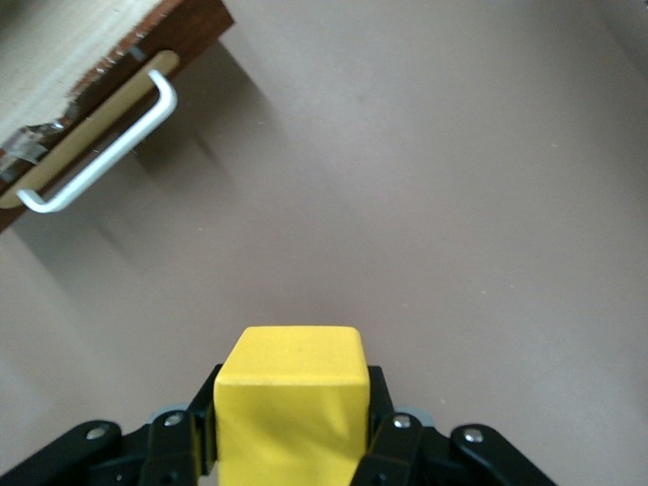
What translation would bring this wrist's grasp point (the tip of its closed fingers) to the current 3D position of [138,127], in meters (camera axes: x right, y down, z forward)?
(-0.149, -0.159, 0.166)

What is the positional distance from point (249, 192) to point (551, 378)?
0.43 m

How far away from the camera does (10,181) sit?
32.1 centimetres

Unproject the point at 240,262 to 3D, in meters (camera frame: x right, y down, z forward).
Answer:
(-0.107, 0.023, 0.489)

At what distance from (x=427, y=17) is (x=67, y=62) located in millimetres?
383

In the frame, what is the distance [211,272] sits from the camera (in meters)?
0.49

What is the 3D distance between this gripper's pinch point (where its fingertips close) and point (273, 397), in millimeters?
52

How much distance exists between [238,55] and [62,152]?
23.8 cm

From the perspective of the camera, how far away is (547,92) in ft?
1.48

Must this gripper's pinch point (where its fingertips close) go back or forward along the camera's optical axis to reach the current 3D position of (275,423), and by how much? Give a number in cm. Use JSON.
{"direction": "back", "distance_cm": 4.9}

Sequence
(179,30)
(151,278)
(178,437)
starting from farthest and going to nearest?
1. (151,278)
2. (179,30)
3. (178,437)

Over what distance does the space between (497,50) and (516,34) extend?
27mm

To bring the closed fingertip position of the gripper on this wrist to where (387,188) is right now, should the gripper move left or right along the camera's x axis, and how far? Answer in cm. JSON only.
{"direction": "right", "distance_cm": 8.4}

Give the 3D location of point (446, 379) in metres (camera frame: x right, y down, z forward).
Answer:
(0.147, 0.166, 0.482)

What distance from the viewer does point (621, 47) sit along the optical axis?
1.455 ft

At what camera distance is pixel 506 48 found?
0.45 metres

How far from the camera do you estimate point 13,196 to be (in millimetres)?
339

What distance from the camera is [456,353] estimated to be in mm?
479

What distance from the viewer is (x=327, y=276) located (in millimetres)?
483

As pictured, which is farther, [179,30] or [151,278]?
[151,278]

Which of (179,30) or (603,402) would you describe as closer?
(179,30)

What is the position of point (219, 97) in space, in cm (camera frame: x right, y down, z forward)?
(-13.1, -17.9, 47.7)

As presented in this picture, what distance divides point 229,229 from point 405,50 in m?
0.30

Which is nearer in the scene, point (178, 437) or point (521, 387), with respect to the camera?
point (178, 437)

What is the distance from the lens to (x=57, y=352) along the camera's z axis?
0.51 meters

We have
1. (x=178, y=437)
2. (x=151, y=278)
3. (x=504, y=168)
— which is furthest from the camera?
(x=151, y=278)

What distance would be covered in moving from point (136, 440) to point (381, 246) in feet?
1.28
